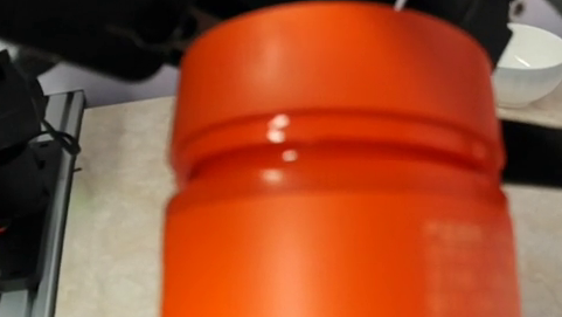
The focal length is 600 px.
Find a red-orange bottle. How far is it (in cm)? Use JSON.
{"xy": [338, 249], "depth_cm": 6.1}
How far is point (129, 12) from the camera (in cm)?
9.2
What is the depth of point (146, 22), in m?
0.094
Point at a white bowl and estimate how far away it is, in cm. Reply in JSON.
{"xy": [528, 83], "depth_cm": 58.8}
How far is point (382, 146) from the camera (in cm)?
6.8
